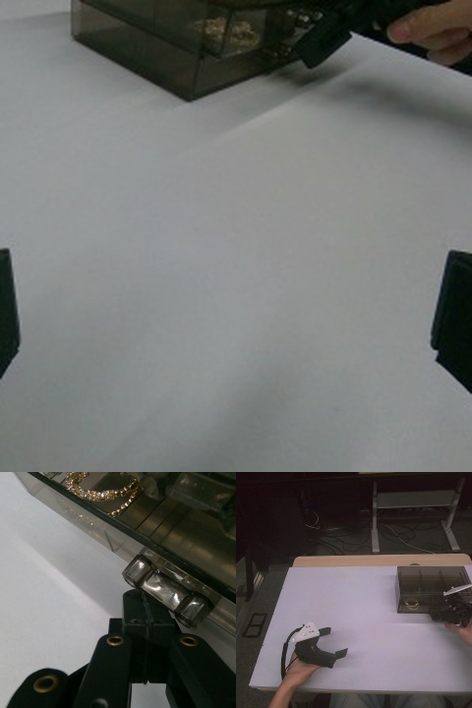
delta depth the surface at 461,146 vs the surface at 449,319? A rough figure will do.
12 inches
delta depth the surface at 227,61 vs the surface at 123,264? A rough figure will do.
5 inches
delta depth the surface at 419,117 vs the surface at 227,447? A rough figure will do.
10 inches
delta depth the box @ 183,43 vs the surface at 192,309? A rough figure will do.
4 inches
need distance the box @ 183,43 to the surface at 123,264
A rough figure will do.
7 inches
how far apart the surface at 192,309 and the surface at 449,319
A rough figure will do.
5 inches
